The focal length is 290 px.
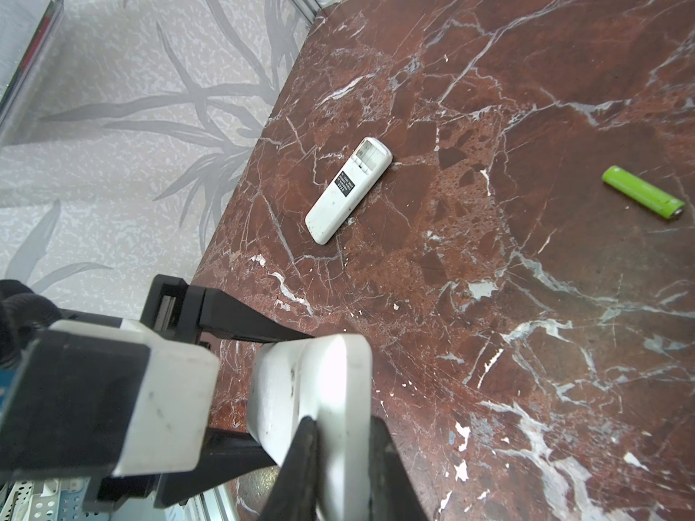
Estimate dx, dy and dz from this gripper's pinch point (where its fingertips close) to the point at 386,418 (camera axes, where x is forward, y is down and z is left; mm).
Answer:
(160, 76, -38)

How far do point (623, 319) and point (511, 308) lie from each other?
6.0 cm

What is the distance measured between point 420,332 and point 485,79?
242 mm

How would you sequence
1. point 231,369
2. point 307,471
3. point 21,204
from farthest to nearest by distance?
point 21,204
point 231,369
point 307,471

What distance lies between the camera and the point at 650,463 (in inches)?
6.19

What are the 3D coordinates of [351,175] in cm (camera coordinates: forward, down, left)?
(35.7, -9.6, -0.3)

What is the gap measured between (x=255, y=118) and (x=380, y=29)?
1.168ft

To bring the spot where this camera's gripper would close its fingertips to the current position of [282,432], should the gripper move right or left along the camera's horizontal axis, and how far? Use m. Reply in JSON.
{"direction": "left", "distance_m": 0.025}

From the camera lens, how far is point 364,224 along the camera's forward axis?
1.131 feet

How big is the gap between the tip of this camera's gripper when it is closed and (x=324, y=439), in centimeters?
1.5

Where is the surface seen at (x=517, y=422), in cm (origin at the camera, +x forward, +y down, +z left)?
(19.8, 10.1, -11.2)

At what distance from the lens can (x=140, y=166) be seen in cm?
57.9

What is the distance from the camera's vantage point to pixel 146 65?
0.537 meters

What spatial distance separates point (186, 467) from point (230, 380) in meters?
0.378

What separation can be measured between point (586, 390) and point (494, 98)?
240 mm

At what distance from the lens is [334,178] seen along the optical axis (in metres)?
0.408

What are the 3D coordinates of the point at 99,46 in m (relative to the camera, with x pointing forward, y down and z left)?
(0.492, -0.345, 0.426)

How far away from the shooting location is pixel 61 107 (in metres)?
0.486

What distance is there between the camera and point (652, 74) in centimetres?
21.0

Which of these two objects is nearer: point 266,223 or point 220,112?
point 266,223

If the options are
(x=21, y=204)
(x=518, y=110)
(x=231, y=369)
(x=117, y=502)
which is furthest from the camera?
(x=21, y=204)

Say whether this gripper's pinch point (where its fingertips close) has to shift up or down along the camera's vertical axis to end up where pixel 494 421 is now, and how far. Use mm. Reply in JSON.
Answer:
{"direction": "down", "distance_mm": 53}

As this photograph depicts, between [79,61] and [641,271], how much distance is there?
0.767 meters

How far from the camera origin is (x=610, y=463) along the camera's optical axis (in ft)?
0.544

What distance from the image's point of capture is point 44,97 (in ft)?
1.545

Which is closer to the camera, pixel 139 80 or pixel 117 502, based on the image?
pixel 117 502

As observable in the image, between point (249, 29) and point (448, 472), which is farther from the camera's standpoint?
point (249, 29)
